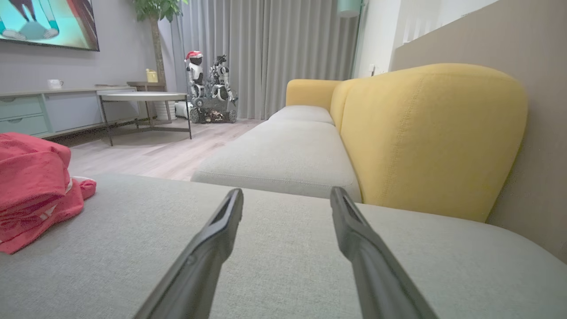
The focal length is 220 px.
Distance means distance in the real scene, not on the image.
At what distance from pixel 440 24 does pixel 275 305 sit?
6.579 feet

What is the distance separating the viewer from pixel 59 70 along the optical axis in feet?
6.586

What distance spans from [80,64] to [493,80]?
3.276 metres

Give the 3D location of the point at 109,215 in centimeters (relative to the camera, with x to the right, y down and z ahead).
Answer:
(-30.4, 6.7, 37.3)

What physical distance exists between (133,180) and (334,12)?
3.754 m

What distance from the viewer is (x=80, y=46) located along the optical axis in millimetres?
2109

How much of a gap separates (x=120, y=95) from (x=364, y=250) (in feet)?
7.954

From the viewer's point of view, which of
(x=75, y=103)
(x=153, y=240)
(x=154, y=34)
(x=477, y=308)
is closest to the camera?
(x=477, y=308)

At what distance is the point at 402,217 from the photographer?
43.0 centimetres

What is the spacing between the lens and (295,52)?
3425mm

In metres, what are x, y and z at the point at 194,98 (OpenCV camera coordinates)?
(-1.357, -1.195, 3.296)

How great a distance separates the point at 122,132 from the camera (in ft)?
8.160

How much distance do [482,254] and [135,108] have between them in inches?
128.04

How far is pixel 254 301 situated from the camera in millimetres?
239

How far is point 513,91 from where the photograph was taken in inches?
17.99

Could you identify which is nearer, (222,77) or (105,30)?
(105,30)

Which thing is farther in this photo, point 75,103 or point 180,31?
point 180,31

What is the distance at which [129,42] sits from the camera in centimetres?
275.4

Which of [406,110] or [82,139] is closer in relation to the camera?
[406,110]

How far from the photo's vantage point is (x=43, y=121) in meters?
1.691

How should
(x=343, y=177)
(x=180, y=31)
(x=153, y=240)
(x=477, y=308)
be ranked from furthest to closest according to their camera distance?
(x=180, y=31)
(x=343, y=177)
(x=153, y=240)
(x=477, y=308)

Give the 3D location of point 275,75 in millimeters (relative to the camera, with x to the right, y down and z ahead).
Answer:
(-131, -1680, 3593)

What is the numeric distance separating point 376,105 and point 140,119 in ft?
9.738
